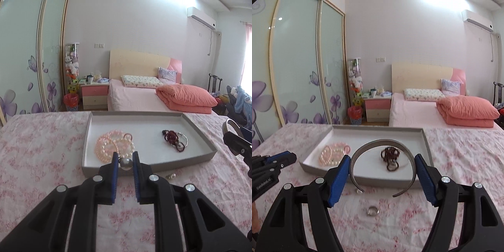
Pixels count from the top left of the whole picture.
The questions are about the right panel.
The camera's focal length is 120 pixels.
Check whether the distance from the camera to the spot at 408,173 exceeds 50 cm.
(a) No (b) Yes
a

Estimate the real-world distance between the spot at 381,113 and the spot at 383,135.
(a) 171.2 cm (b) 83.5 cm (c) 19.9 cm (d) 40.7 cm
a

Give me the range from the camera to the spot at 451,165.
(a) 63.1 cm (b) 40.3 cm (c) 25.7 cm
c

